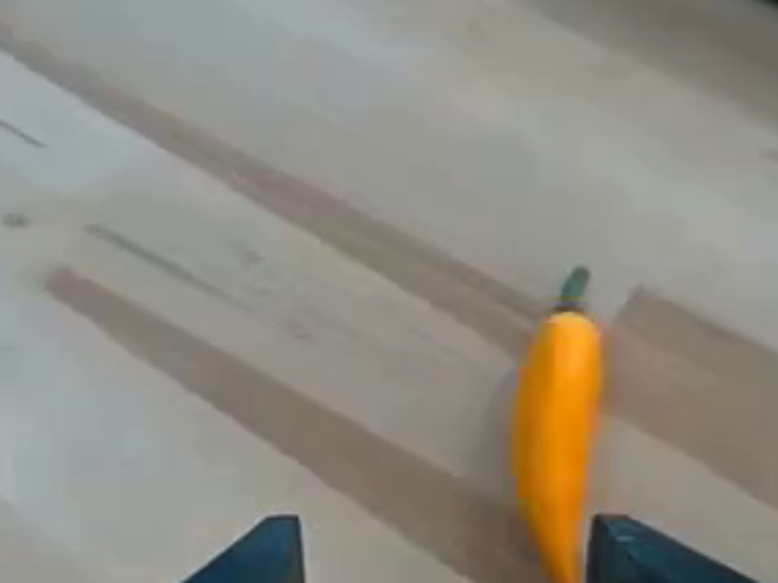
Measure the width of the orange pepper from the image. No need to be exact.
Answer: 16 millimetres
Please report the distance between the lens and the orange pepper. No need to be exact.
Answer: 169 millimetres
Compute the real length of the orange pepper. No need to be exact.
Answer: 59 millimetres
